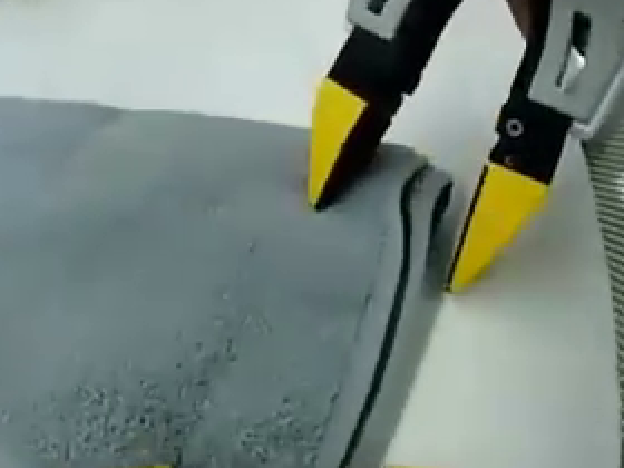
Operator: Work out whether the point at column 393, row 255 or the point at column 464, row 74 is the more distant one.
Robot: the point at column 464, row 74
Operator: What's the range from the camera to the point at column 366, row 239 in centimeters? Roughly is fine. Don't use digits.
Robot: seventeen centimetres
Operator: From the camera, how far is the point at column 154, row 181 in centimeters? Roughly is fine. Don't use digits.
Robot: twenty centimetres
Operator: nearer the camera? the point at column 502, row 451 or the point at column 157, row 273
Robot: the point at column 502, row 451
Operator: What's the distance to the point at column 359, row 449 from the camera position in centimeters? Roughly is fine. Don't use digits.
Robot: thirteen centimetres
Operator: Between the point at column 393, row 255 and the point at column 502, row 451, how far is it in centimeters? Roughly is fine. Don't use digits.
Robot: eight centimetres
